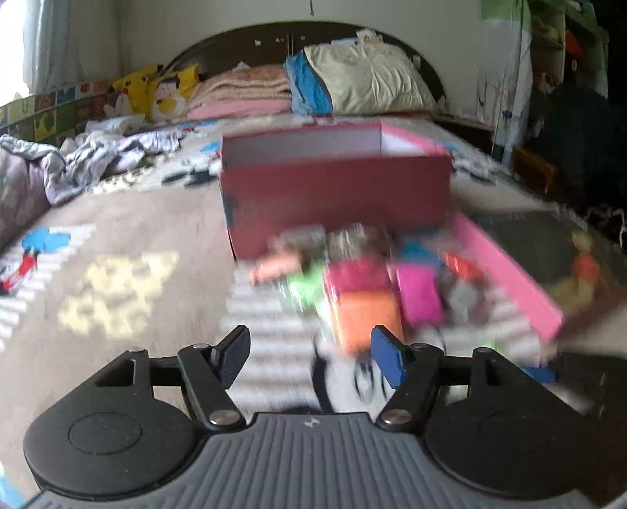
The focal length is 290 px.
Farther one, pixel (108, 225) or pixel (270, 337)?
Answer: pixel (108, 225)
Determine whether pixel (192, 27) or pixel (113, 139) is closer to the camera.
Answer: pixel (113, 139)
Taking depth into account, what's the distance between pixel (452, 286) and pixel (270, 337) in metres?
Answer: 0.175 metres
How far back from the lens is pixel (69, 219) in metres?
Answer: 0.462 metres
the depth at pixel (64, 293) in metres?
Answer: 0.278 metres
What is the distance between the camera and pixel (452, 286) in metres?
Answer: 0.260 metres
